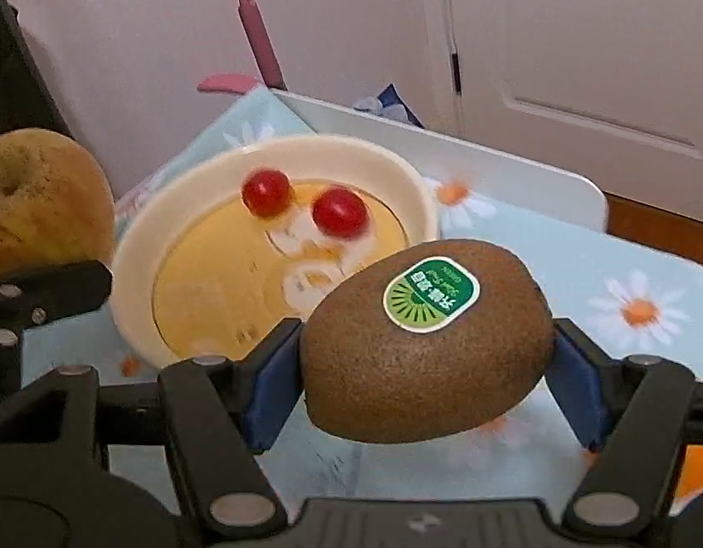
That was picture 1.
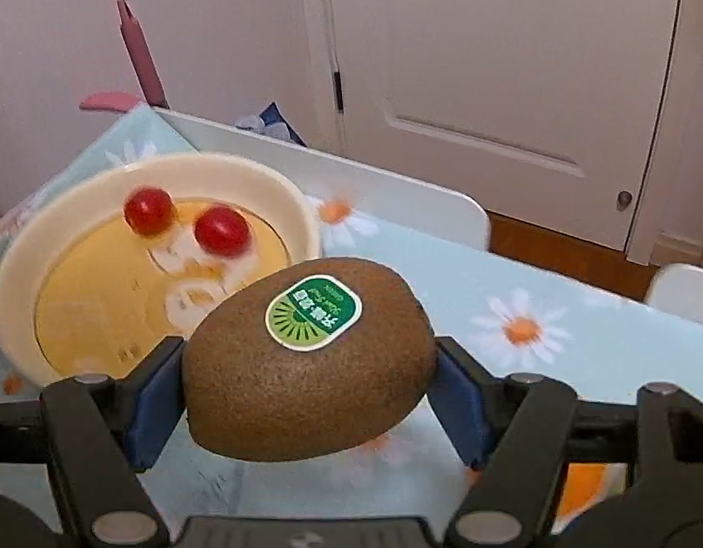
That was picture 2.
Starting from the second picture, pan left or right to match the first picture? left
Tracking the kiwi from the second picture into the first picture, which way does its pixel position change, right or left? right
